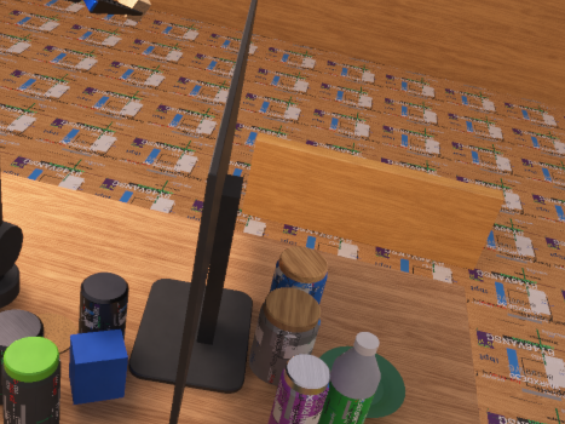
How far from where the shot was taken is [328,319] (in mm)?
1184

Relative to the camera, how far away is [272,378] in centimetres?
102.5

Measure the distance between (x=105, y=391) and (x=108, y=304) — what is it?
11.8 cm

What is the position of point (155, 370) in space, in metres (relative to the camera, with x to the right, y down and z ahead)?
(-0.182, 0.227, 1.007)

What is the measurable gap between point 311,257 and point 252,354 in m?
0.180

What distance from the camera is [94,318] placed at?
956 millimetres

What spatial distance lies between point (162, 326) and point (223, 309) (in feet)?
0.352

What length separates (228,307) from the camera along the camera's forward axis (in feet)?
3.759

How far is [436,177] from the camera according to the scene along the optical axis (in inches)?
97.61

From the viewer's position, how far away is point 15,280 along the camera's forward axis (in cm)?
106.6

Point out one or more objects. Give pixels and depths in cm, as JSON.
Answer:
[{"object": "block", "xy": [97, 366], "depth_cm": 91.5}, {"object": "jar", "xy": [283, 332], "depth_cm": 98.0}, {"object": "bottle", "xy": [349, 395], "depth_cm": 90.1}]

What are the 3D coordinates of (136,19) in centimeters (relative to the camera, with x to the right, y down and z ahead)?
(-26.7, -35.0, 127.0)

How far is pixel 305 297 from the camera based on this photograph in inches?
40.35

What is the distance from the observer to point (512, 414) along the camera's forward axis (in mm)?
2055

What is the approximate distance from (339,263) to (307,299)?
0.307 m
